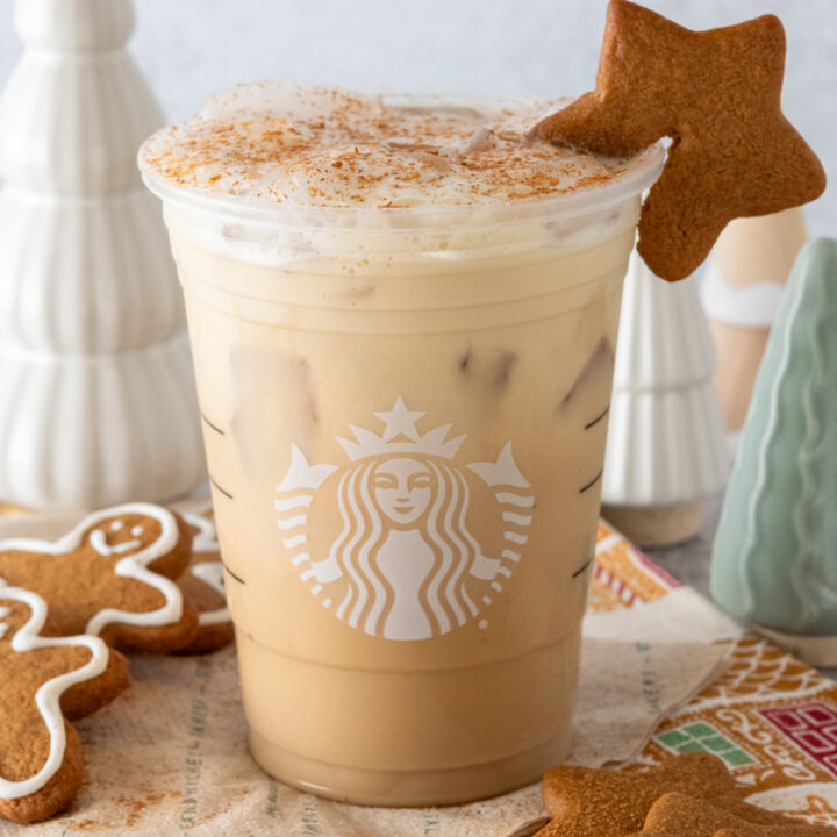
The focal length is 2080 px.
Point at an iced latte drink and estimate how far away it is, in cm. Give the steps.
Pixel: (402, 421)
Endpoints: (379, 101), (426, 799)
Span in the image = sqrt((426 - 379)^2 + (799 - 101)^2) = 700 px
Actual span: about 13.1 cm
Depth = focal length * actual span / span in the image = 2080 * 13.1 / 700 = 38.9 cm
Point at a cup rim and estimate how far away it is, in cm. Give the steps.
Pixel: (421, 214)
Endpoints: (151, 191), (653, 181)
Span in the image = sqrt((653 - 151)^2 + (191 - 181)^2) = 502 px
Actual span: about 8.9 cm
Depth = focal length * actual span / span in the image = 2080 * 8.9 / 502 = 36.9 cm
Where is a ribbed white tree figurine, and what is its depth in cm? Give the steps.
Pixel: (663, 413)
Endpoints: (635, 252), (660, 543)
Span in the image = sqrt((660 - 635)^2 + (543 - 252)^2) = 292 px
Actual span: about 7.2 cm
Depth = focal length * actual span / span in the image = 2080 * 7.2 / 292 = 51.3 cm
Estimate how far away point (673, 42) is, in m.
0.39
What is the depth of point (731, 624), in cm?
47.6
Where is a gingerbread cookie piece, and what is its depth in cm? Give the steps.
Pixel: (206, 588)
Endpoints: (200, 514), (212, 650)
Span in the image = sqrt((212 - 200)^2 + (650 - 514)^2) = 137 px
Actual span: about 3.2 cm
Depth = focal length * actual span / span in the image = 2080 * 3.2 / 137 = 48.6 cm
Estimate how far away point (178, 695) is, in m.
0.45
